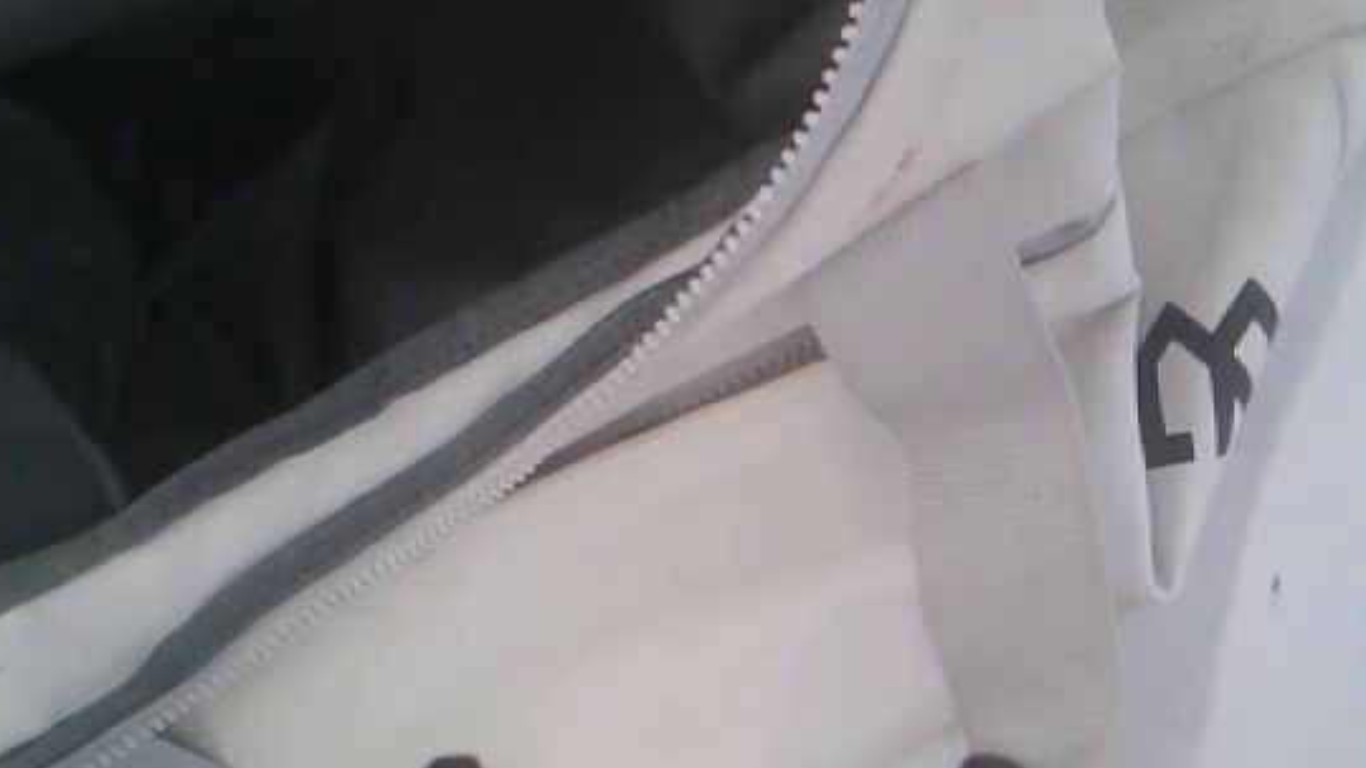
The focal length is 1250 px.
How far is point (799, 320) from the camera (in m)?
0.24
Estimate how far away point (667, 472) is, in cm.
26.6
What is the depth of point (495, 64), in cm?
31.2
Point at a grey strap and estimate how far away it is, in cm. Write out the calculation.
Position in the image: (979, 482)
Edges: (912, 536), (1091, 471)
Size in pixels = sqrt((1091 - 912)^2 + (536 - 471)^2) = 190 px
Physical size: about 3.9 cm
Distance = focal length * physical size / size in pixels = 1250 * 3.9 / 190 = 25.7 cm
